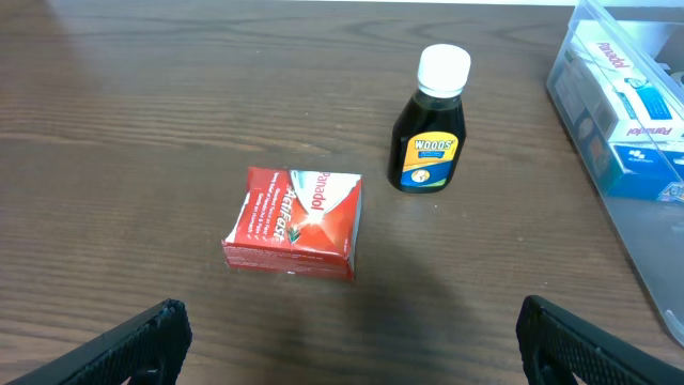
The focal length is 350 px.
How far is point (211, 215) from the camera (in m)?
0.270
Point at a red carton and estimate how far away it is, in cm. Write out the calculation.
Position in the image: (293, 234)
Opposite edges: (239, 215), (357, 227)
Apparent size = sqrt((357 - 239)^2 + (227 - 215)^2) = 119 px
True size ≈ 7.7 cm
Depth = focal length * true size / apparent size = 350 * 7.7 / 119 = 22.6 cm
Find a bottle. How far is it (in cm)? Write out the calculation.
Position in the image: (429, 133)
Opposite edges: (409, 192), (459, 47)
Apparent size = sqrt((459 - 409)^2 + (192 - 47)^2) = 153 px
True size ≈ 11.2 cm
Depth = focal length * true size / apparent size = 350 * 11.2 / 153 = 25.6 cm
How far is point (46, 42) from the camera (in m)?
0.461
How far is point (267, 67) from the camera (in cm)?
41.3
